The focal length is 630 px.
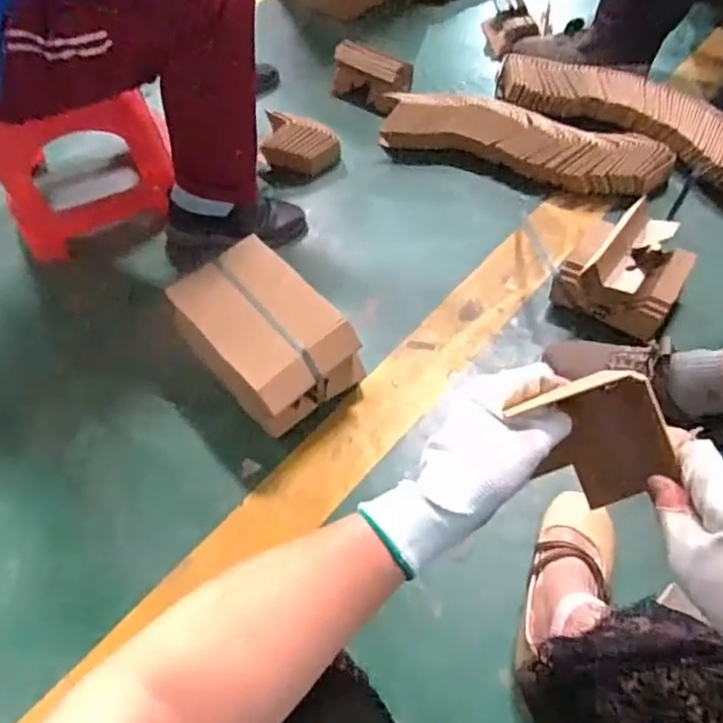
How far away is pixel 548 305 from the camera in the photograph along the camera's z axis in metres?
1.033

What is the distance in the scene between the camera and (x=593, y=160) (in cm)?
113.2

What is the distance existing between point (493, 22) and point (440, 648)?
142.3 centimetres

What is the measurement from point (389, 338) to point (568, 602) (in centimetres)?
50.2

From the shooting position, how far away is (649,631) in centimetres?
51.9

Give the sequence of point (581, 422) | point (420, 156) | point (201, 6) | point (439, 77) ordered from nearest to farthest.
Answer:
point (581, 422), point (201, 6), point (420, 156), point (439, 77)

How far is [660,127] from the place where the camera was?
3.895 ft

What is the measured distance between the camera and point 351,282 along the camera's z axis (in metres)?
1.113

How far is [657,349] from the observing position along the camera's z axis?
32.58 inches

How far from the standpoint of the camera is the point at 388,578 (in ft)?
1.170

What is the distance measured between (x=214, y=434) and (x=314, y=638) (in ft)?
2.101

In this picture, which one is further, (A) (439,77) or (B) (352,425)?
(A) (439,77)

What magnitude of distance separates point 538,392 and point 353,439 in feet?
1.687

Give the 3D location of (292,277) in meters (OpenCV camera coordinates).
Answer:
(-0.100, -0.123, 0.911)

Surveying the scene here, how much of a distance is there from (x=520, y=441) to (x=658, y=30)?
1345mm

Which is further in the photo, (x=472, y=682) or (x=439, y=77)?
(x=439, y=77)

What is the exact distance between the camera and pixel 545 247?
1.075 m

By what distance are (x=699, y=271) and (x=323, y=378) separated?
31.63 inches

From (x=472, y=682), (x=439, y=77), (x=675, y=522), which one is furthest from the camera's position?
(x=439, y=77)

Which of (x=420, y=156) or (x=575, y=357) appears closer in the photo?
(x=575, y=357)

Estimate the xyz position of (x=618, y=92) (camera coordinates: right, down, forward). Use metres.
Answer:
(0.506, -0.529, 1.233)

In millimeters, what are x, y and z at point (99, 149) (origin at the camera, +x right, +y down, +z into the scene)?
(-562, -454, 1345)

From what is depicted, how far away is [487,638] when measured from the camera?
0.714 metres
